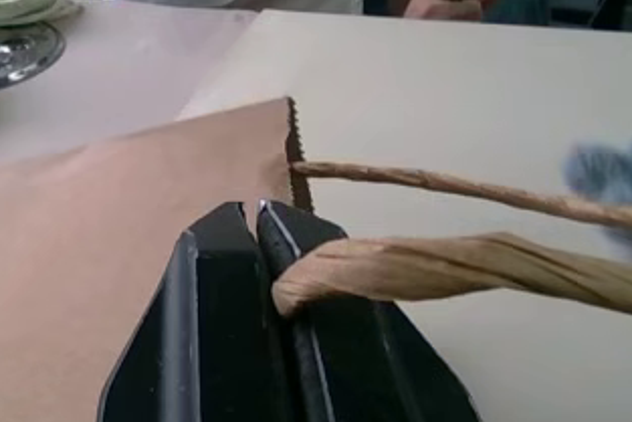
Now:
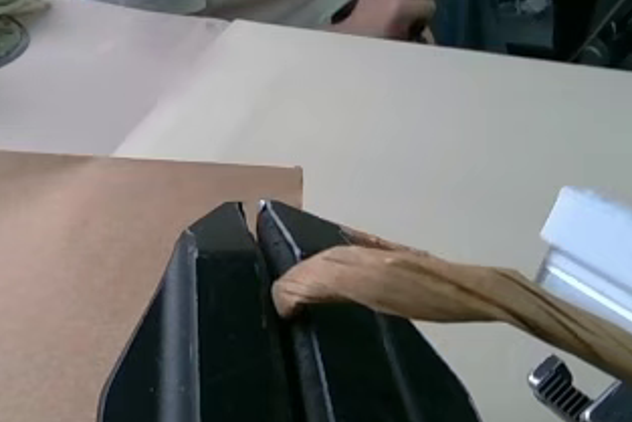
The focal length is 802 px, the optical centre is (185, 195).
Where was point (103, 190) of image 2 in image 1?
[145, 200]
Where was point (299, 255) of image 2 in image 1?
on the gripper
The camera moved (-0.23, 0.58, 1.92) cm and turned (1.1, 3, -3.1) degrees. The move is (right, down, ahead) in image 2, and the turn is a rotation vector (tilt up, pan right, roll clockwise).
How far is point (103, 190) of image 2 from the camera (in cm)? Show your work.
In image 1: (145, 200)
Lens distortion: small
Without the rotation = (145, 200) rotated by (-1.1, -3, 3.1) degrees = (102, 212)
Parallax in y = 212 − 190 = 22 px
Pixels from centre = 212 − 195 = 17 px
Depth = (focal length × move down − pixels from centre × move ahead) / parallax = (802 × 0.58 − 17 × 1.92) / 22 = (465.16 − 32.64) / 22 = 432.52 / 22 = 19.7 cm
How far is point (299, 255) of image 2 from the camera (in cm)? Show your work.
In image 1: it moves with the camera, so can't triangulate
Estimated depth ≈ 7.4 cm
